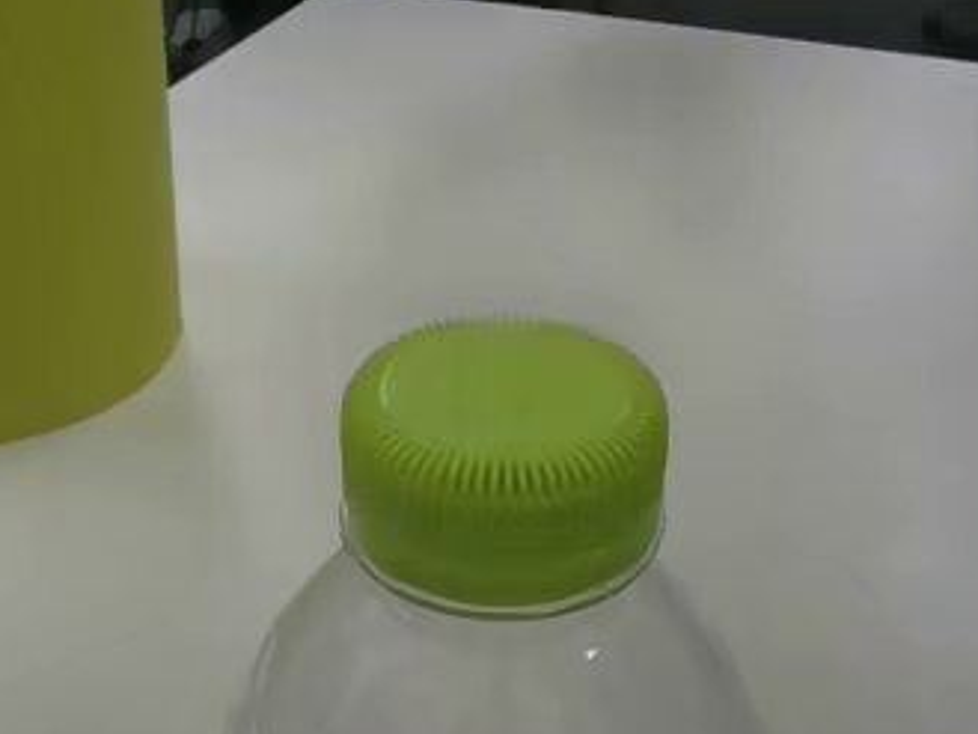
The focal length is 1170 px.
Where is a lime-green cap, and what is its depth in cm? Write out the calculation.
Position in the image: (462, 462)
Endpoints: (343, 465), (664, 465)
Apparent size = 664 − 343 = 321 px
Physical size ≈ 3.0 cm
Depth = focal length × physical size / apparent size = 1170 × 3.0 / 321 = 10.9 cm
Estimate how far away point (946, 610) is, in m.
0.382
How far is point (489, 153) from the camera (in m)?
0.662
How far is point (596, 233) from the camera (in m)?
0.589
